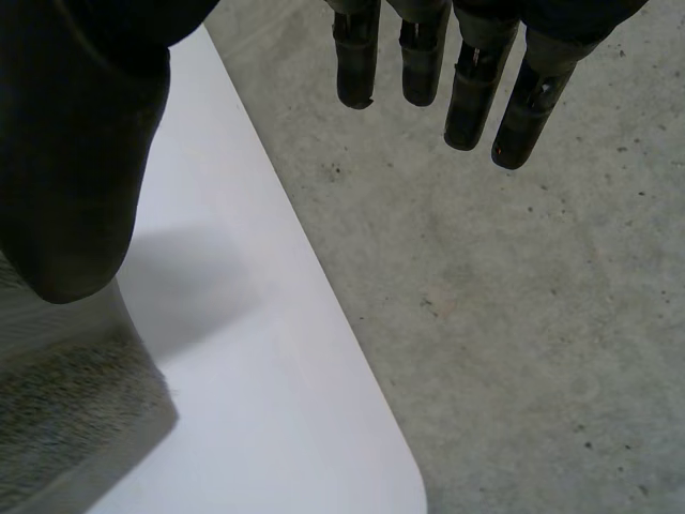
The surface at (560, 335) appears at a camera distance of 19.3 in.
The picture puts the surface at (642, 24) at a depth of 16.6 in.
The distance from the camera to the surface at (304, 206) is 22.2 in.
In camera coordinates, the surface at (622, 35) has a depth of 16.8 in.
The distance between the lens and the surface at (368, 349) is 22.4 in.
The z-distance from the camera to the surface at (329, 313) is 20.9 in.
